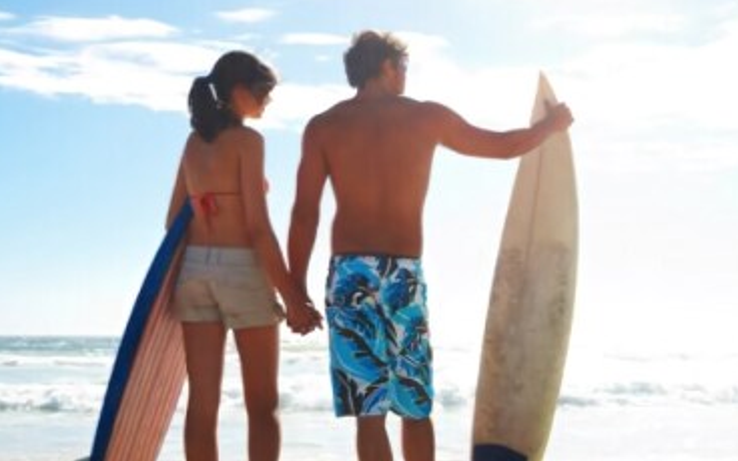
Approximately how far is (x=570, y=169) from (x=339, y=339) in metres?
1.36

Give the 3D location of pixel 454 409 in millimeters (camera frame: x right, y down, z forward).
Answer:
(1028, 2163, 14198)

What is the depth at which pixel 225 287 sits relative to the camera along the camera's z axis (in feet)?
13.2

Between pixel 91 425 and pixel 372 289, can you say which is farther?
pixel 91 425

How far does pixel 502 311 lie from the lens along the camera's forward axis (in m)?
4.58

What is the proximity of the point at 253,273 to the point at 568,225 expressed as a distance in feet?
4.33

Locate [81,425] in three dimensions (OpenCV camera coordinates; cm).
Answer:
(-283, 193, 1174)

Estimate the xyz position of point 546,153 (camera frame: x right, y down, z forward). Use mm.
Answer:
(716, -312, 4733)

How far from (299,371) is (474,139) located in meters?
16.9

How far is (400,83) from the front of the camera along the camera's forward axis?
400cm

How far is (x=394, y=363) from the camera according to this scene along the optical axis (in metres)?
3.87

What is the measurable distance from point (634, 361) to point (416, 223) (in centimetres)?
2187

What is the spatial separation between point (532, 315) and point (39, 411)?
1054cm

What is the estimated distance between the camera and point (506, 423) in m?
4.46

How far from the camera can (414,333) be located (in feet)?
12.8

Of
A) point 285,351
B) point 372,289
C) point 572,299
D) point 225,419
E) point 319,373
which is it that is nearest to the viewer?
point 372,289

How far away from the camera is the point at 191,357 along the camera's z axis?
408 cm

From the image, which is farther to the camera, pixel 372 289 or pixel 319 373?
pixel 319 373

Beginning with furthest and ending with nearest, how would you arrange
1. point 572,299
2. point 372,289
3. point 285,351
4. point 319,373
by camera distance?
point 285,351 → point 319,373 → point 572,299 → point 372,289

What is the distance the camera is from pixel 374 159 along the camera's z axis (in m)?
3.92

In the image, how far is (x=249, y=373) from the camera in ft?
13.3

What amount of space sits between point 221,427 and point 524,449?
6613 mm

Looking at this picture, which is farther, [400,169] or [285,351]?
[285,351]
